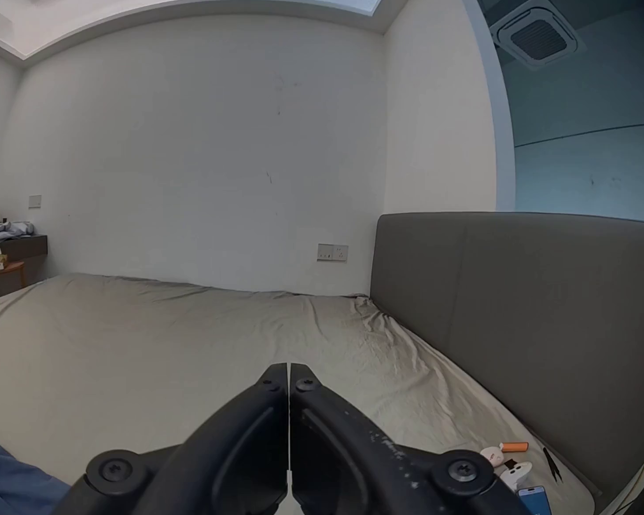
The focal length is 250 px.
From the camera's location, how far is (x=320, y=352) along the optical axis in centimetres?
77.5

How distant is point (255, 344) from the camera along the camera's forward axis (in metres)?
0.77

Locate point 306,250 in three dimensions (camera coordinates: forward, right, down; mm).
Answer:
(1390, -88, -37)

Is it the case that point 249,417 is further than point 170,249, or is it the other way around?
point 170,249

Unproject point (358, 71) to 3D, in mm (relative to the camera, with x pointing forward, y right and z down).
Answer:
(1304, 266, -1181)

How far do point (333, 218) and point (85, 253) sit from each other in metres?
1.60

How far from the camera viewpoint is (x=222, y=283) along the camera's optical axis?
131.9cm

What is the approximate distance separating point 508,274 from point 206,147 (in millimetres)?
1450

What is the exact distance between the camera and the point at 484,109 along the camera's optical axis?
64.1 cm

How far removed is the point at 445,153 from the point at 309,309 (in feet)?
3.02

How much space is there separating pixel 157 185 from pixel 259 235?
667mm

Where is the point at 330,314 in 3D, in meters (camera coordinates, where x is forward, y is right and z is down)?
(1.142, 0.041, 0.263)

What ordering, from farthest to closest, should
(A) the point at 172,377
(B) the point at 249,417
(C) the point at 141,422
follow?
(A) the point at 172,377
(C) the point at 141,422
(B) the point at 249,417

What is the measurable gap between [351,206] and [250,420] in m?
1.40

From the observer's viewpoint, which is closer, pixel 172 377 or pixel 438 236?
pixel 172 377

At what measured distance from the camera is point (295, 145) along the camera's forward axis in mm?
1298

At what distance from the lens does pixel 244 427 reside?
0.199 feet

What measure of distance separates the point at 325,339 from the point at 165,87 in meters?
1.64

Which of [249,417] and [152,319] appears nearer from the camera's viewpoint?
[249,417]

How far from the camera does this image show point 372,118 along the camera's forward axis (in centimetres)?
136.4

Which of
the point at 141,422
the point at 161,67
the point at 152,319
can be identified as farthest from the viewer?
the point at 161,67

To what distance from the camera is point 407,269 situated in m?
1.04

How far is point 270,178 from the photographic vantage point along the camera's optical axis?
129.6cm
